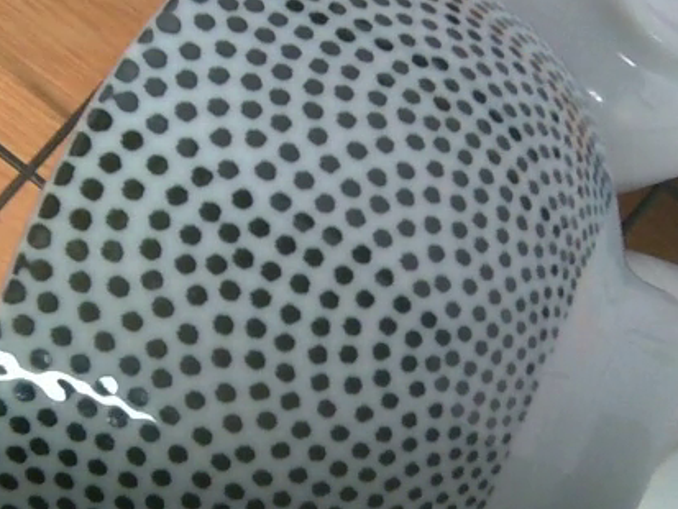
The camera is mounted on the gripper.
How far off is the grey dotted bowl at <301, 306> from whoever took this picture? Answer in a sentence.
The grey dotted bowl at <301, 306> lies at roughly 2.3 in from the camera.
Estimate the distance between the camera and the spot at pixel <345, 94>. Answer in a sentence.
The spot at pixel <345, 94> has a depth from the camera of 2.5 in.
If I'm looking through this camera, how far away is the spot at pixel <314, 501>? Answer in a sentence.
In camera coordinates, the spot at pixel <314, 501> has a depth of 2.4 in.
Is it more than 1.7 in from the camera to the spot at pixel <271, 475>?
Yes.
Measure how far the grey dotted bowl at <301, 306> and the spot at pixel <96, 18> are from each other. Answer in a sentence.
The Euclidean distance from the grey dotted bowl at <301, 306> to the spot at pixel <96, 18> measures 6.0 in.
Tell me how far into the scene the spot at pixel <96, 18> sits, measured from the camera. Answer in a sentence.
The distance between the camera and the spot at pixel <96, 18> comes out to 7.0 in.
What's the z-distance of the spot at pixel <325, 445> from the camera? Answer in a sentence.
Along the camera's viewing axis, the spot at pixel <325, 445> is 2.4 in out.
